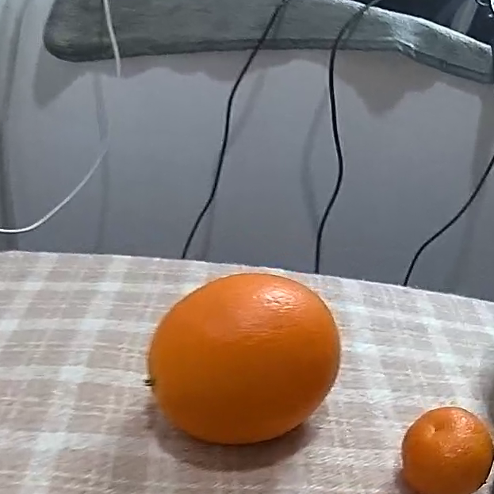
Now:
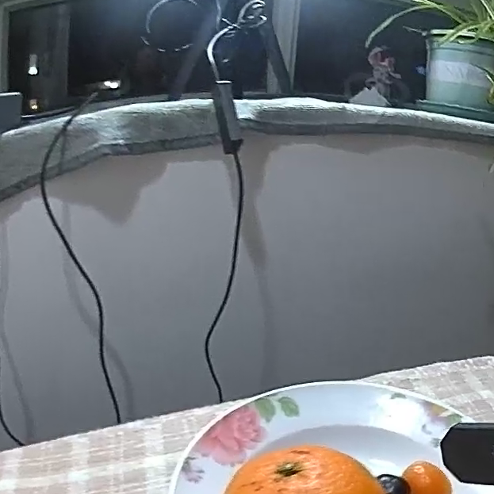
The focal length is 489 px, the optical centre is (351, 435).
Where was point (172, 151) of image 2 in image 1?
[446, 72]
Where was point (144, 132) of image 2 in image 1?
[430, 46]
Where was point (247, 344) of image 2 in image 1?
[438, 265]
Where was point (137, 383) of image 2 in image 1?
[328, 267]
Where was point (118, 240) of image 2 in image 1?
[369, 129]
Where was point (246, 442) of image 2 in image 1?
out of view
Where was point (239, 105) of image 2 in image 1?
out of view
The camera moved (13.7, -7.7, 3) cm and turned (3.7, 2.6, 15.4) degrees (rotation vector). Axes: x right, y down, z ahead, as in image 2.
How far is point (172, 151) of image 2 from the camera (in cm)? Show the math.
In image 1: (446, 72)
Lens distortion: too large to triangulate
Estimated depth ≈ 35.0 cm
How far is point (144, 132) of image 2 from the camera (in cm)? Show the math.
In image 1: (430, 46)
Lens distortion: too large to triangulate
Estimated depth ≈ 32.3 cm
